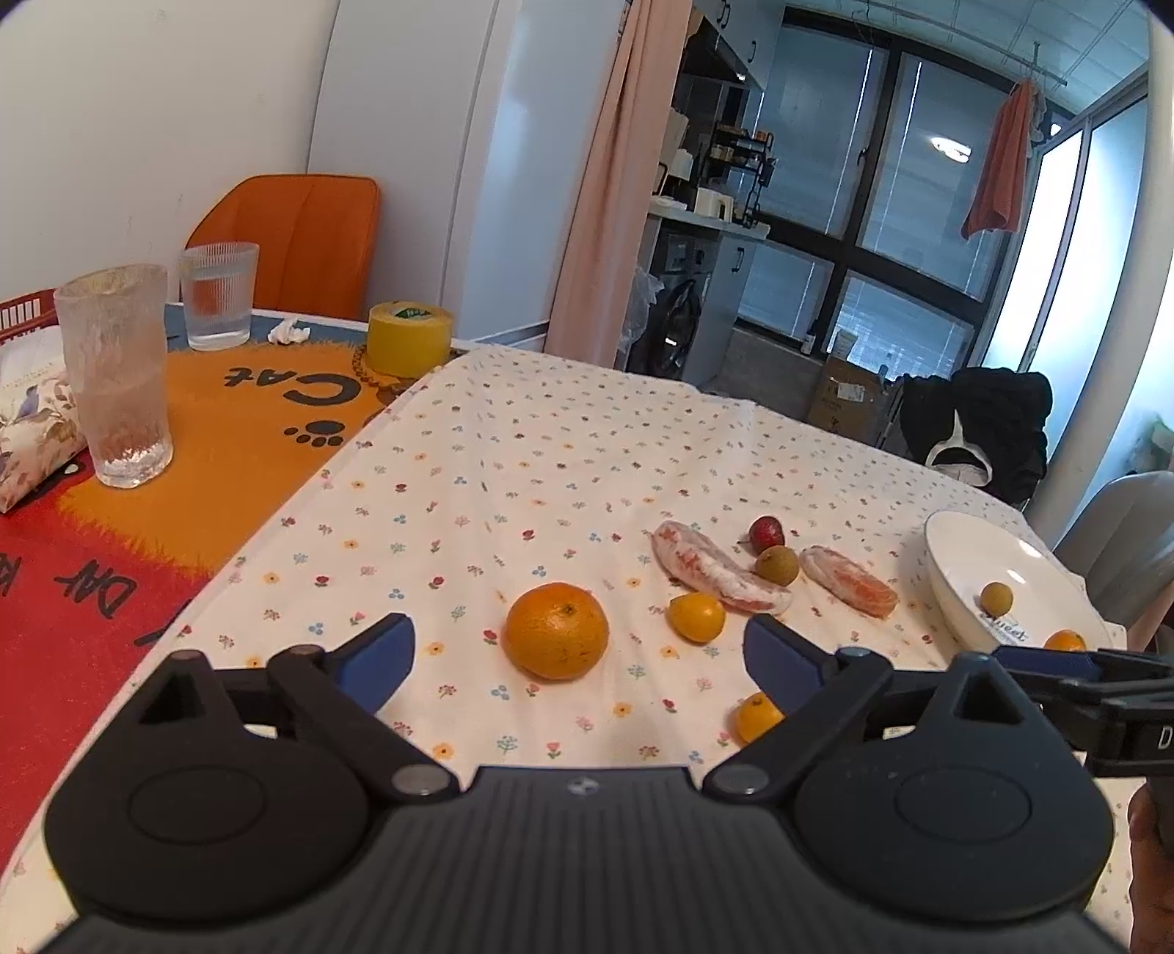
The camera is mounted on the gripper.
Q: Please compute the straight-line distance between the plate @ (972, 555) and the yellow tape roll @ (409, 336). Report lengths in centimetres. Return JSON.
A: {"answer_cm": 51.9}
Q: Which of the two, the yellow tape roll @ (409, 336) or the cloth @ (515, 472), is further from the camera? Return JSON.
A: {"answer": "yellow tape roll"}
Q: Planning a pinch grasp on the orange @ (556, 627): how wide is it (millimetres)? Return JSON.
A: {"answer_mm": 43}
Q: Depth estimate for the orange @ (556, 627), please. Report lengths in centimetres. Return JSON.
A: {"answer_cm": 21.2}
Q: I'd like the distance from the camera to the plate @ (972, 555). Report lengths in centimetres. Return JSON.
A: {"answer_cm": 37.1}
